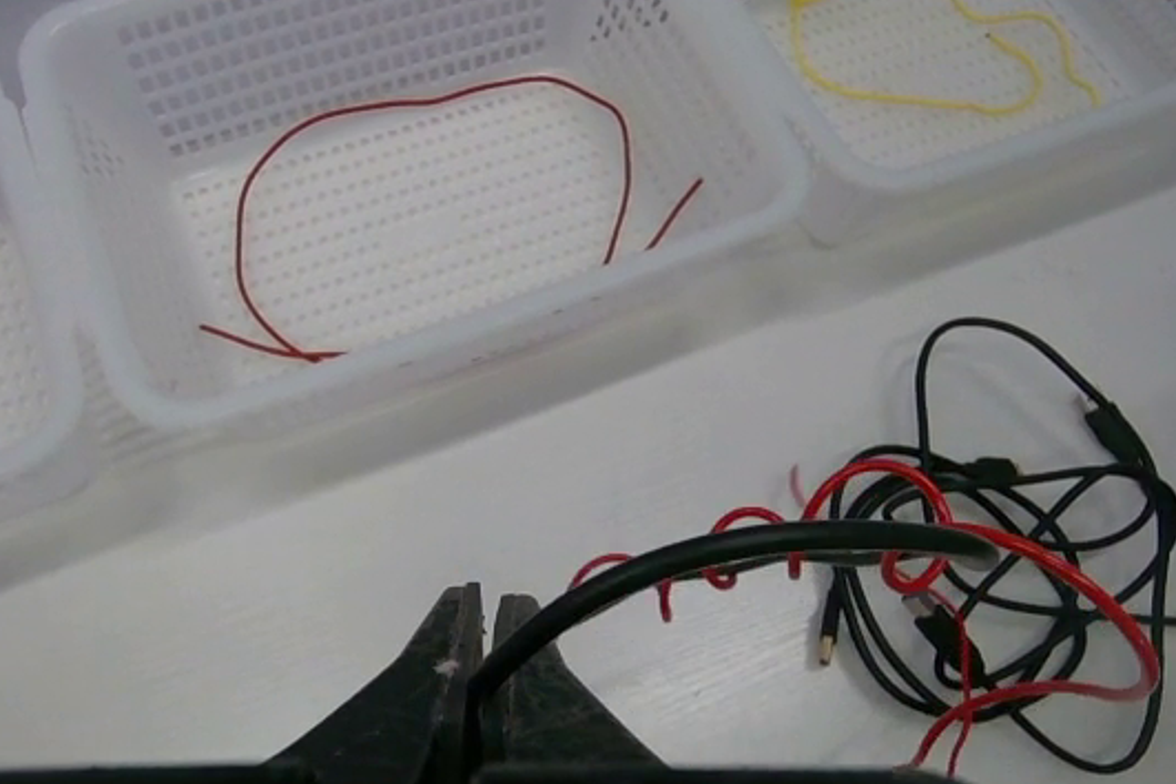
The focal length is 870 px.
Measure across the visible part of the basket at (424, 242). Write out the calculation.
True size ≈ 33.8 cm
Opposite edges: (82, 248), (723, 42)
Apparent size = √((723 − 82)² + (248 − 42)²) = 673 px
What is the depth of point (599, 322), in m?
0.502
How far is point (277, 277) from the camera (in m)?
0.507
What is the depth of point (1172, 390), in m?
0.504
